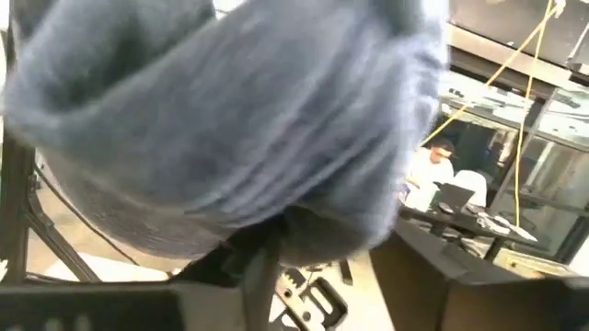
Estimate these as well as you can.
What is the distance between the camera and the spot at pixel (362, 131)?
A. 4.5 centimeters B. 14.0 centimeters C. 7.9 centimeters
C
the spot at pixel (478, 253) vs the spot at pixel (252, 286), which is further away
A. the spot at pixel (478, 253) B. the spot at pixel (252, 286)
A
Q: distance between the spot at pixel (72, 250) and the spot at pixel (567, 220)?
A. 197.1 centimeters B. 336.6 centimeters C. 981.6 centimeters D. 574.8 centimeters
D
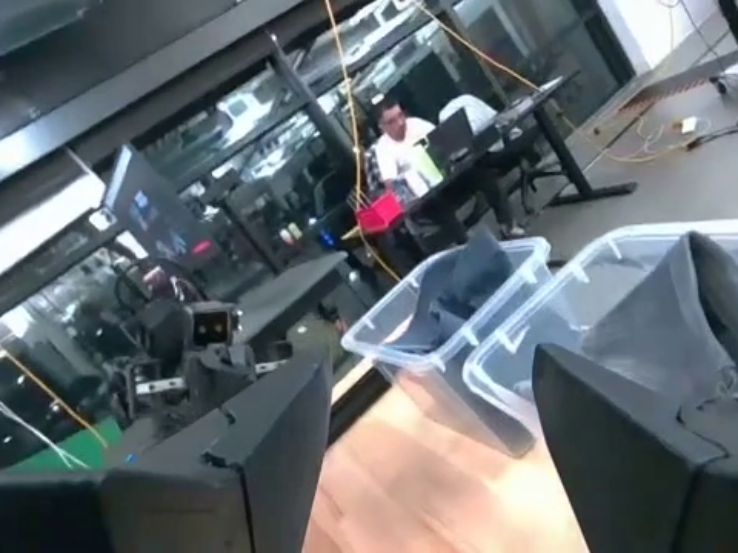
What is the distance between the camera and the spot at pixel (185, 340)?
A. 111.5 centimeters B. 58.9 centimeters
B
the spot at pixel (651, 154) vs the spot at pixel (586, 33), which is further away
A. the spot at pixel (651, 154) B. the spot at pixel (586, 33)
B
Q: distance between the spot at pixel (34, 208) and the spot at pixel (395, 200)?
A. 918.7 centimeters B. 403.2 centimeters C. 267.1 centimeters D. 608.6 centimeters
C
